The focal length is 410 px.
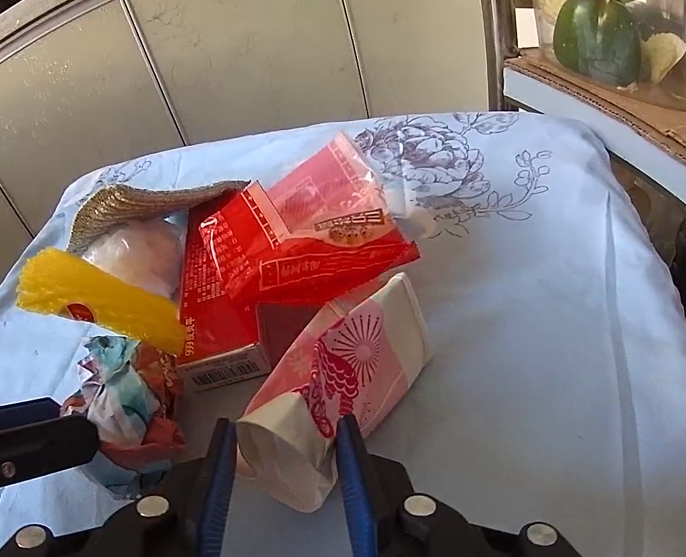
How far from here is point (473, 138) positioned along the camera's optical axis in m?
0.301

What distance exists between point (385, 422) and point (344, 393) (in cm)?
4.0

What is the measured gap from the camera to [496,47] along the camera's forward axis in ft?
1.270

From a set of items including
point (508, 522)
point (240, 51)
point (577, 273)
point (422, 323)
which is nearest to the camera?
point (508, 522)

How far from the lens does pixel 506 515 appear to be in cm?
12.1

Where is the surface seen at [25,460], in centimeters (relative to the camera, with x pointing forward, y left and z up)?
(9.0, 9.7, -5.5)

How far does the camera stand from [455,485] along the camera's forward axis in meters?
0.135

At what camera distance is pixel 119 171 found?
370mm

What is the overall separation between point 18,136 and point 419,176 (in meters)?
0.764

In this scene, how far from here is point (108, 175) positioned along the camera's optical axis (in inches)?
14.56

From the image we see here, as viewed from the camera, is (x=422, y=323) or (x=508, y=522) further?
(x=422, y=323)

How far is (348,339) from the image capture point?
0.140 metres

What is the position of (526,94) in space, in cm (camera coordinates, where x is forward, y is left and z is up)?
(37.8, -20.0, 19.8)

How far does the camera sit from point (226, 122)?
0.769 meters

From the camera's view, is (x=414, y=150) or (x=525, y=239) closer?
(x=525, y=239)

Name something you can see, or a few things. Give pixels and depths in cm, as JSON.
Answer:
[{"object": "desk", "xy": [518, 350], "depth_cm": 17.3}]

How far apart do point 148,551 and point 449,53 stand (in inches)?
40.55

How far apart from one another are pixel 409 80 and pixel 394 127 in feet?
2.130
